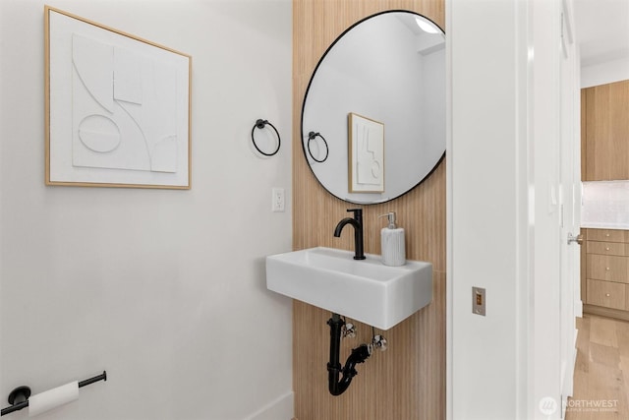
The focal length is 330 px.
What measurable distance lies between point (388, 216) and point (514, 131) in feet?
1.95

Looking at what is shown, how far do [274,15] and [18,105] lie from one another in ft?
3.72

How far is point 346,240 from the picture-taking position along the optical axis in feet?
4.83

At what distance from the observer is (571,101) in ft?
6.82

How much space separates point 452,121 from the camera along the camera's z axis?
2.77ft

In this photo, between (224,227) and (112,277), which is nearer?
(112,277)

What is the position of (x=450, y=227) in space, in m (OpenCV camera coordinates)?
(0.36, 0.05, 0.85)

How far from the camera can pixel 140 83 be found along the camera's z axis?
1134mm

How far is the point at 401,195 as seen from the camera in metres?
1.27

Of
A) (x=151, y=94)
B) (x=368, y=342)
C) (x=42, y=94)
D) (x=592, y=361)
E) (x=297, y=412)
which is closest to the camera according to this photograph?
(x=42, y=94)

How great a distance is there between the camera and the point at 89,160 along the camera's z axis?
3.40ft

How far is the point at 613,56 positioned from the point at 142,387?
4.66 meters

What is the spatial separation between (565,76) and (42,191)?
2.50 m

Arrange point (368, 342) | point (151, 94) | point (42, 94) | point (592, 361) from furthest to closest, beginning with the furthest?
point (592, 361) → point (368, 342) → point (151, 94) → point (42, 94)

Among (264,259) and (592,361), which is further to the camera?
(592,361)

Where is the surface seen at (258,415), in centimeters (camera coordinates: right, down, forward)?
(-26, 97, 154)

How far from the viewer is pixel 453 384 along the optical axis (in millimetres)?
865

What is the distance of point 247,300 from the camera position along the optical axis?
150 cm

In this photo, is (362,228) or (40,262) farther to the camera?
(362,228)

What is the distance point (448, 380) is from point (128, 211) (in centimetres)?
114

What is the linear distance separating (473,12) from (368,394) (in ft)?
4.72

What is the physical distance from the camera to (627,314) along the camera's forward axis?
306 cm

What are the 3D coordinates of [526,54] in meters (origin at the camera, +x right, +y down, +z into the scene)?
(0.48, -0.35, 0.74)
